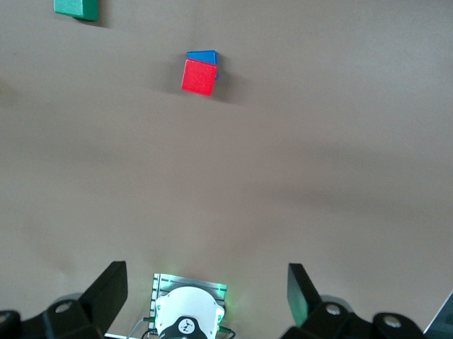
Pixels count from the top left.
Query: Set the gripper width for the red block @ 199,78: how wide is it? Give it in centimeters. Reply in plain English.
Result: Side to side, the width of the red block @ 199,78 is about 5 cm.
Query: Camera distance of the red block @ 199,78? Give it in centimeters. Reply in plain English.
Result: The camera is separated from the red block @ 199,78 by 44 cm.
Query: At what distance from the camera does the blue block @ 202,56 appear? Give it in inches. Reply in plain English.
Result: The distance from the camera to the blue block @ 202,56 is 19 in.
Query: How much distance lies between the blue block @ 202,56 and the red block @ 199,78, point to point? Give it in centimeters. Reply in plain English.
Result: The segment joining the blue block @ 202,56 and the red block @ 199,78 has a length of 6 cm.
